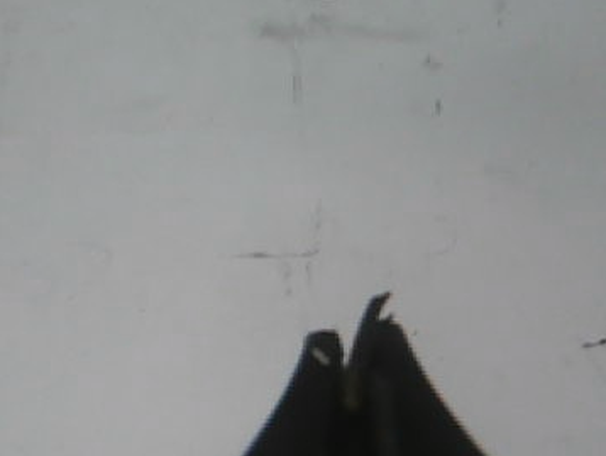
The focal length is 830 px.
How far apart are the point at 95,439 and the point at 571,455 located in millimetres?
179

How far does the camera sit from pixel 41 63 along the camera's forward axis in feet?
1.351

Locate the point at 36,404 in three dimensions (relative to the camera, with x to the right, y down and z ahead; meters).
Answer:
(-0.103, 0.067, 0.336)

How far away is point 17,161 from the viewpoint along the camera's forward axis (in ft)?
1.267

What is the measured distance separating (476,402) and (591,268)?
77 millimetres

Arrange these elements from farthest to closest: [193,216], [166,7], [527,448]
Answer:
1. [166,7]
2. [193,216]
3. [527,448]

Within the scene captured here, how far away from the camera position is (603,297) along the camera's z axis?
1.119ft

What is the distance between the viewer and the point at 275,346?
34.1cm

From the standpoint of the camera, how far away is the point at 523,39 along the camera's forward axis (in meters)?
0.402

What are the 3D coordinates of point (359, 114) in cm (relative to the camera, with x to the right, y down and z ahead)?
(2.7, -5.3, 38.9)

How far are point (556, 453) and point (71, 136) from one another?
0.249 metres

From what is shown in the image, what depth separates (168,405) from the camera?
1.091ft

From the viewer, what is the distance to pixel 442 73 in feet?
1.300

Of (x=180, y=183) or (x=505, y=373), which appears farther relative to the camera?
(x=180, y=183)

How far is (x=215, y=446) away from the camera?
0.324m

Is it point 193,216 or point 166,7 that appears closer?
point 193,216

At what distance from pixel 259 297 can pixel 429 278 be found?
0.233 ft

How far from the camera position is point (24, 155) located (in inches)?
15.27

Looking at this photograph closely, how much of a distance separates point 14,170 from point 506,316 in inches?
8.92

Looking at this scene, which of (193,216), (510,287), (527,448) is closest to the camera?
(527,448)

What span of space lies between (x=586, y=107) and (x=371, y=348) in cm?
30.9

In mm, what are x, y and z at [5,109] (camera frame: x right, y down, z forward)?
(-140, -56, 400)

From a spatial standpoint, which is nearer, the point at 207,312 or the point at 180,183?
the point at 207,312
